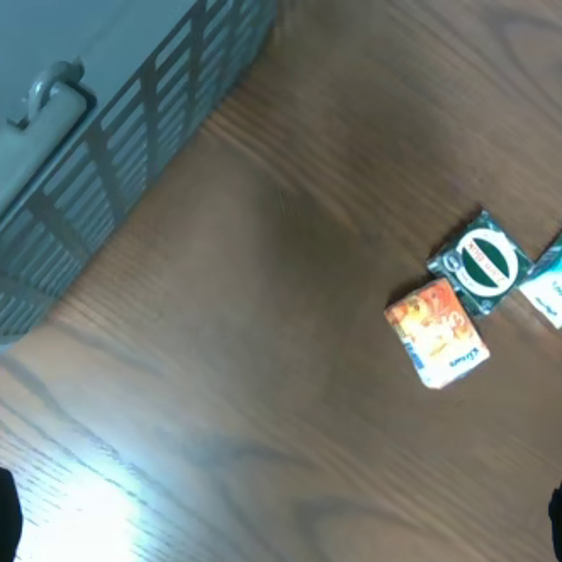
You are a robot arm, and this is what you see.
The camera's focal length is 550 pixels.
The packet near [483, 262] is roughly 6.2 cm across.
Side to side, the width of the package near [430, 320] is about 5.4 cm.
